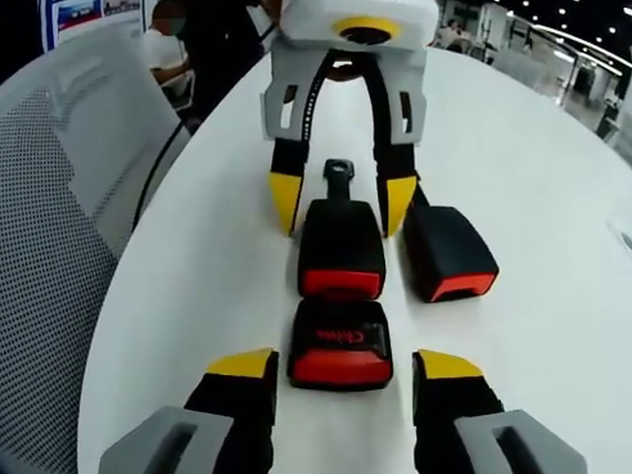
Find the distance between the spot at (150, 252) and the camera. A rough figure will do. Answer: 7 in
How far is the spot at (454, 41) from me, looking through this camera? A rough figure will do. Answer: 147 in
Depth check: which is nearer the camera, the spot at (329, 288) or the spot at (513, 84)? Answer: the spot at (329, 288)
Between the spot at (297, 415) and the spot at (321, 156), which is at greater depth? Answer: the spot at (321, 156)
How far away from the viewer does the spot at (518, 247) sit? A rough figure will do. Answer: 8 in
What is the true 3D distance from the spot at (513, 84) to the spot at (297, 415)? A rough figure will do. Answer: 50 in
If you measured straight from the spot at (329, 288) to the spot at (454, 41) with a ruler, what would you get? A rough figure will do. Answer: 229 in
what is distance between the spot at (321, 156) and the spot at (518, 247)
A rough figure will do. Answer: 9 in
